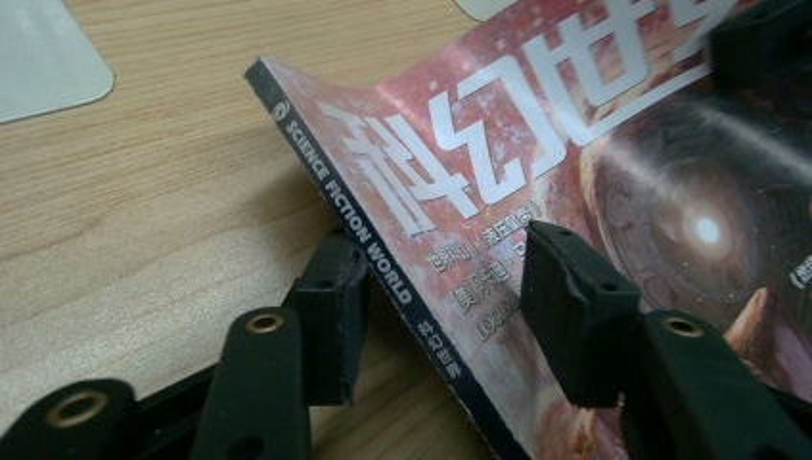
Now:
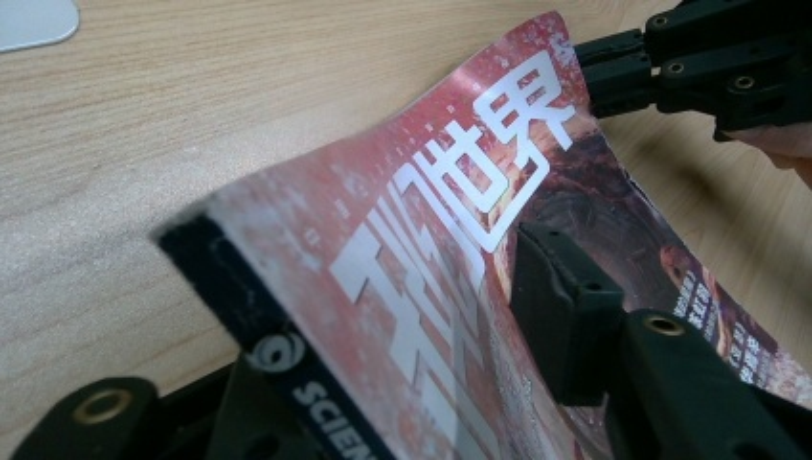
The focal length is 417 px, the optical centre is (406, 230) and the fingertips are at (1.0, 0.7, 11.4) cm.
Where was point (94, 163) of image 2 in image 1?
[112, 201]
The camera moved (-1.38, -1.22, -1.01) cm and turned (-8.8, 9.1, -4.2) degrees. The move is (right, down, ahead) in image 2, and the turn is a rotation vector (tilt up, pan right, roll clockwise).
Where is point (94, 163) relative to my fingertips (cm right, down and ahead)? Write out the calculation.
Same point in image 1: (112, 201)
Lens distortion: small
Without the rotation = (112, 201) rotated by (8.8, -9.1, 4.2) degrees = (-6, 98)
Parallax in x = -6 - 94 = -100 px
Pixels from centre = -6 - 406 = -412 px
Depth = (focal length · move right - pixels from centre · move ahead) / parallax = (417 · (-1.38) - (-412) · (-1.01)) / (-100) = (-575.46 - 416.12) / (-100) = -991.58 / (-100) = 9.9 cm
Right of the camera = (x - centre x) · depth / focal length = (94 - 406) · 9.9 / 417 = -7.4 cm
Down from the camera = (y - centre y) · depth / focal length = (163 - 230) · 9.9 / 417 = -1.6 cm
Offset = (right, down, depth) - fingertips = (-7.4, -1.6, 9.9) - (1.0, 0.7, 11.4) = (-8.4, -2.3, -1.5) cm
Would closing now pinch that exact spot? no
